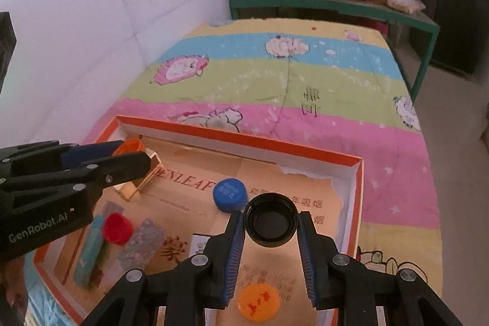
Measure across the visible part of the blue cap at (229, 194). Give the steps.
Physical size ≈ 2.9 cm
Edge pixels: (213, 198), (246, 191)
Size in pixels = √((246 − 213)² + (198 − 191)²) = 34 px
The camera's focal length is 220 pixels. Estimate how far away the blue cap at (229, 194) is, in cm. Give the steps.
Distance = focal length × physical size / size in pixels = 220 × 2.9 / 34 = 18.8 cm
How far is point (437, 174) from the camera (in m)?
0.788
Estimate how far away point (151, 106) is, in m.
0.296
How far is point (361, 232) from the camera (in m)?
0.172
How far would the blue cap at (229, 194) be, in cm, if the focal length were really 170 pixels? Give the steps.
Distance = focal length × physical size / size in pixels = 170 × 2.9 / 34 = 14.5 cm
